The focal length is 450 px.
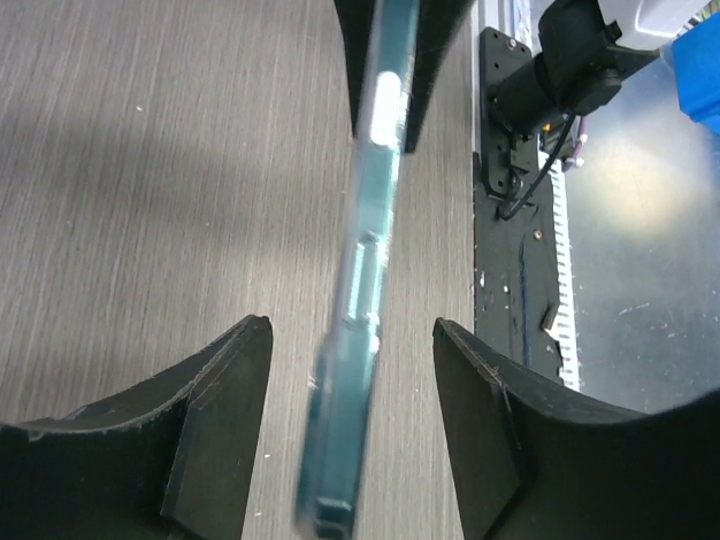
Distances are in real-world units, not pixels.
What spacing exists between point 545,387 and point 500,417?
1.3 cm

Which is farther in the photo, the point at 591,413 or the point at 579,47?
the point at 579,47

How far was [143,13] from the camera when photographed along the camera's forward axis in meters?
0.325

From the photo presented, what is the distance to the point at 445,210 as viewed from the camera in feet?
1.347

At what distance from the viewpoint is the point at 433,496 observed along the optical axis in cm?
33.8

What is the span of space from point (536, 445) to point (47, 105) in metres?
0.336

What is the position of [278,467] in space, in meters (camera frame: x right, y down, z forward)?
(-0.053, 0.129, 0.293)

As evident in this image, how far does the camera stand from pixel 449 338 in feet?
0.402

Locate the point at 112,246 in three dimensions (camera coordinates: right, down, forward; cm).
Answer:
(-15.4, -1.5, 27.9)

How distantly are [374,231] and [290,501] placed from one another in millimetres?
256

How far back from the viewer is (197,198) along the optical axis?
31.1 centimetres

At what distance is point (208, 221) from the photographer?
12.24 inches

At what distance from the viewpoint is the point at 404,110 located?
10.5 cm

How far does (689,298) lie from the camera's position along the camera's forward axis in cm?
55.5

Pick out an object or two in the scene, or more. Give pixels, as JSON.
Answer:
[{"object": "clear case", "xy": [338, 454]}]

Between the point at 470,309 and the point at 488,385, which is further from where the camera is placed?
the point at 470,309

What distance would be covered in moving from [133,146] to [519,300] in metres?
0.344

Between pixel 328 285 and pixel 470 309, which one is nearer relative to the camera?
pixel 328 285
